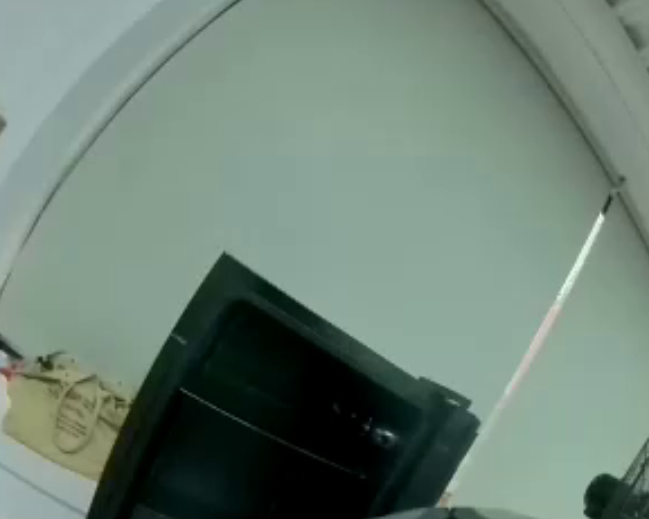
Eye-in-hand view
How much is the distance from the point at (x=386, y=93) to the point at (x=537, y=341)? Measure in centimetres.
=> 112.7
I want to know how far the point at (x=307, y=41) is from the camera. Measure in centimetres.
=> 107.0
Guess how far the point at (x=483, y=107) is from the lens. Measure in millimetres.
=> 1198
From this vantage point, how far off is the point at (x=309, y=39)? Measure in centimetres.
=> 107.2
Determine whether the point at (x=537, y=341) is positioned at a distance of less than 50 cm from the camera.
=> No
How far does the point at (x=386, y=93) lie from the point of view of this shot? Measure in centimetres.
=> 112.0
